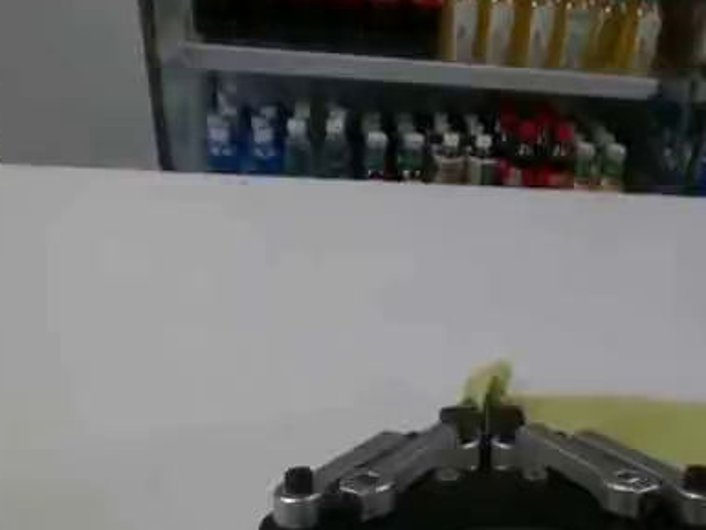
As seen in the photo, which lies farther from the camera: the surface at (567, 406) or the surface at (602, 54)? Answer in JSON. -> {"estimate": "surface at (602, 54)"}
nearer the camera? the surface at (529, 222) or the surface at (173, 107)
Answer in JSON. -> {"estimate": "surface at (529, 222)"}
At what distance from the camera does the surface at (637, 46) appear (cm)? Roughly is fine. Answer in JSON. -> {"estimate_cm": 109}
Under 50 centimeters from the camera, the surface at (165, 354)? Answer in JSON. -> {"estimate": true}
